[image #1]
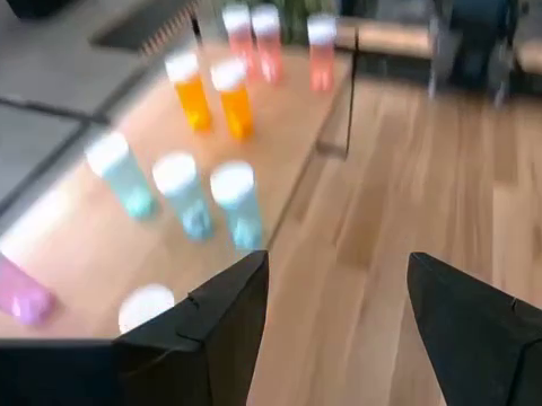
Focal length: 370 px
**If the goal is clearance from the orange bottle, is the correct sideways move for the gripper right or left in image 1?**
right

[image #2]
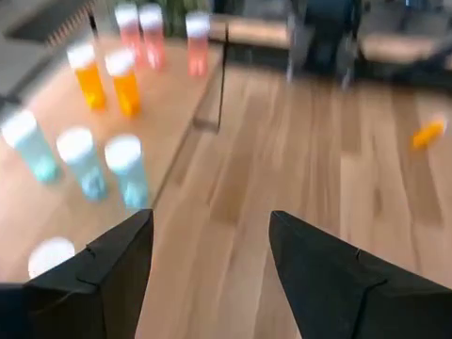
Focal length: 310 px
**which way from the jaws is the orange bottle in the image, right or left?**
left

